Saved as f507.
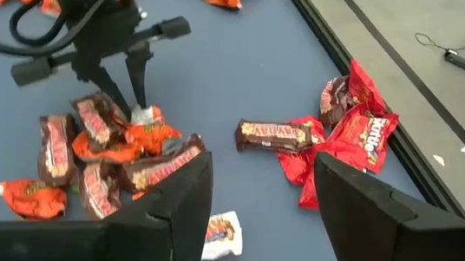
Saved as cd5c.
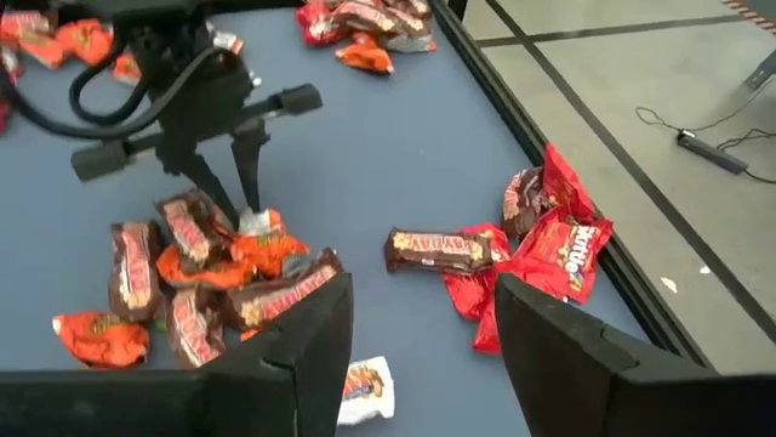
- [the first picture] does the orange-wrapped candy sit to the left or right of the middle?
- left
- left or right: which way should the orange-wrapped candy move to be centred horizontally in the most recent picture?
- right
